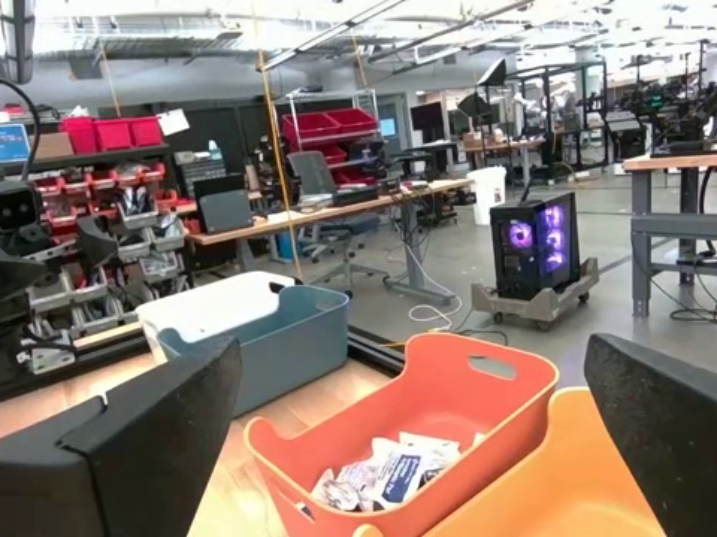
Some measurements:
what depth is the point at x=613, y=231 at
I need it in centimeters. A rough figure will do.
around 372 centimeters
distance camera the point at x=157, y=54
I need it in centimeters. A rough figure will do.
around 450 centimeters
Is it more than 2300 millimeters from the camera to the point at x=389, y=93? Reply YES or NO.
YES
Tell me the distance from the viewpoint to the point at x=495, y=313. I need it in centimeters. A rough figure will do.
around 260 centimeters
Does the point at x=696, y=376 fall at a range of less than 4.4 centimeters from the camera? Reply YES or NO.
NO
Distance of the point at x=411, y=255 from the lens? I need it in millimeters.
around 3188 millimeters
